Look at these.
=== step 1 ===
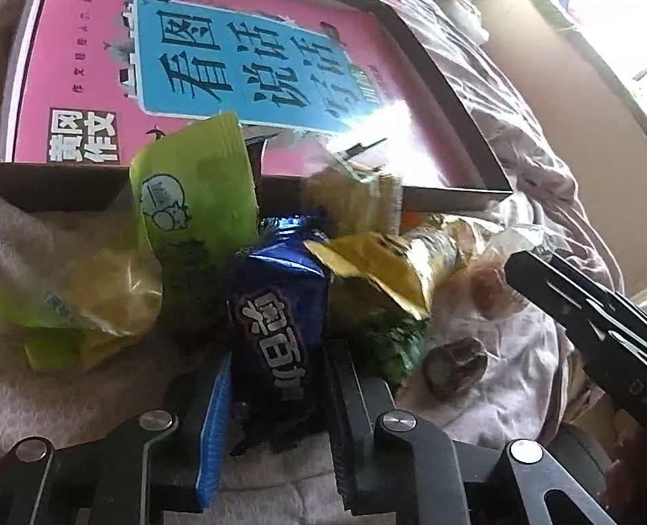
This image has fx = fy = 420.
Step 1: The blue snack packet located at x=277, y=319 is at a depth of 10.1 centimeters.
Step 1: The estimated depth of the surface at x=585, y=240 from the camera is 40.4 centimeters.
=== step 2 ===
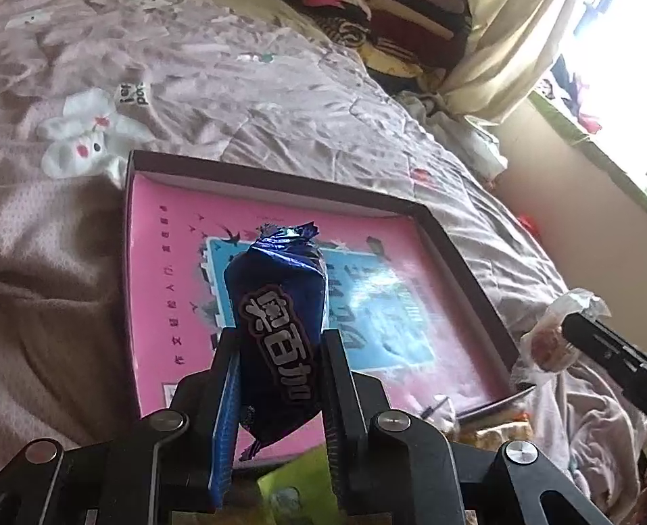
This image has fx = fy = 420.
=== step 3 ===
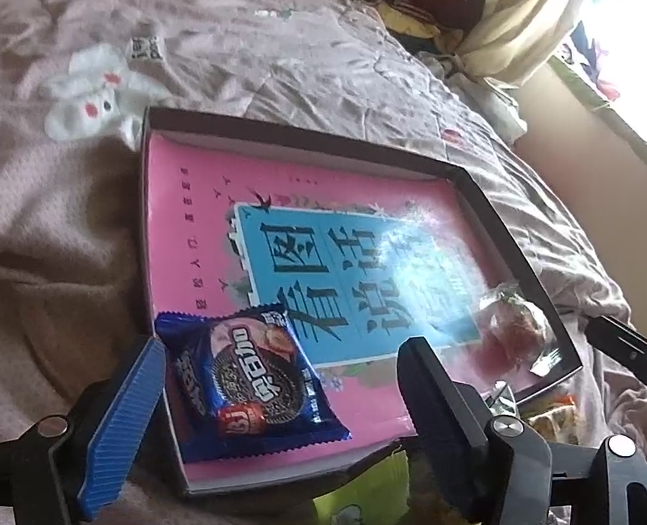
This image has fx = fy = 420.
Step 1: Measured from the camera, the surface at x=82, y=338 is 11.1 centimeters away.
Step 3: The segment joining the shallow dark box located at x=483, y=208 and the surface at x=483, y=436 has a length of 33.3 centimeters.
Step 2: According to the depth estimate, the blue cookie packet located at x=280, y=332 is 10.8 centimeters from the camera.
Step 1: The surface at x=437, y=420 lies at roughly 19.2 centimeters from the camera.
